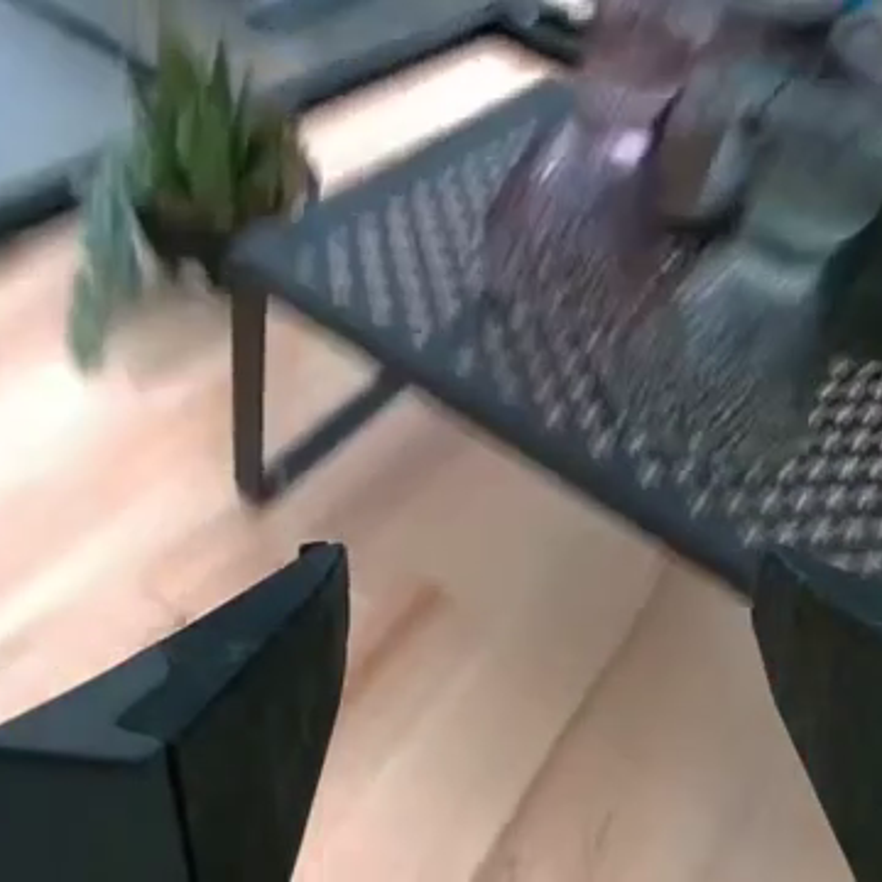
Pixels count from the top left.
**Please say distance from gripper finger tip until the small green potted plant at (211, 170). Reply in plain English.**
Straight-line range from the fingertips to the small green potted plant at (211, 170): 335 mm.

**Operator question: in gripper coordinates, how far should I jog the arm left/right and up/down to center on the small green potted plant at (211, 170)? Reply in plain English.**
Aligning the claw with the small green potted plant at (211, 170) in the gripper's frame takes 141 mm to the left and 52 mm up.

